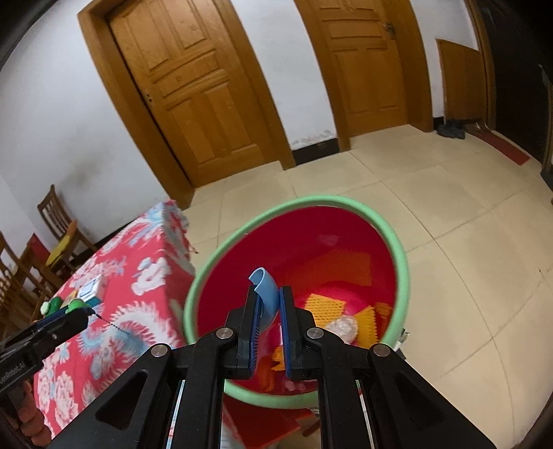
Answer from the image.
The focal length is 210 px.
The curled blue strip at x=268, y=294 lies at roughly 10.8 cm from the camera.
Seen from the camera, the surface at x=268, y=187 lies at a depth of 141.0 cm.
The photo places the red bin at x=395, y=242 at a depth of 17.5 cm.
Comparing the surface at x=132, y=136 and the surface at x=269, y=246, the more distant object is the surface at x=132, y=136.
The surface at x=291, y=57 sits 95.6 cm from the camera.
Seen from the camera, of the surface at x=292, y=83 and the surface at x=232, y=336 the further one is the surface at x=292, y=83.
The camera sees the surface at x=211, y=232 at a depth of 126.9 cm.
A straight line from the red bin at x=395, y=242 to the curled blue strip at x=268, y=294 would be 13.7 cm long.
